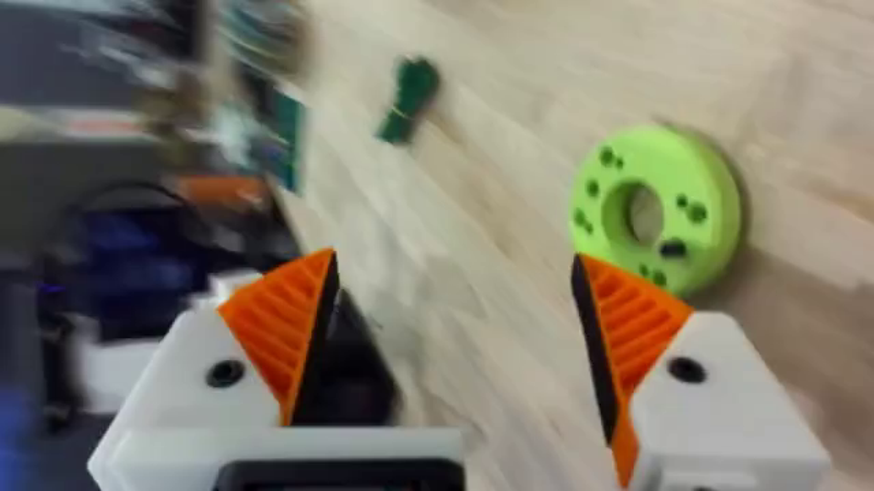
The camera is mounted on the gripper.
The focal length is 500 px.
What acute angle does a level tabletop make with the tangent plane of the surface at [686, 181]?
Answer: ~1°
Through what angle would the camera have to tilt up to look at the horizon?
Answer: ~30°
